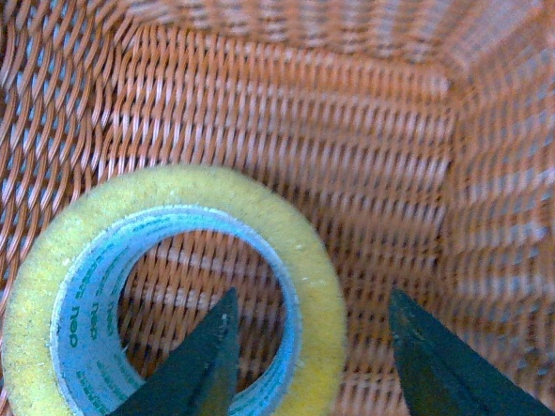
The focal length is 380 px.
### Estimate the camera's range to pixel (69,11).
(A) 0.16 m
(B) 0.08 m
(A)

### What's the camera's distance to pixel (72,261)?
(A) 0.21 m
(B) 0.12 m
(B)

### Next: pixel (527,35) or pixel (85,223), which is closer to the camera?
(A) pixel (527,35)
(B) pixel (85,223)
(B)

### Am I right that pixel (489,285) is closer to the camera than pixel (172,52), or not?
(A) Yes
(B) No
(A)

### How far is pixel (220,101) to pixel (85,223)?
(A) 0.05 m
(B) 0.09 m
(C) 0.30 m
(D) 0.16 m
(B)

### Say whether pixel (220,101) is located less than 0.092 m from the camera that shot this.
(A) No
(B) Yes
(A)

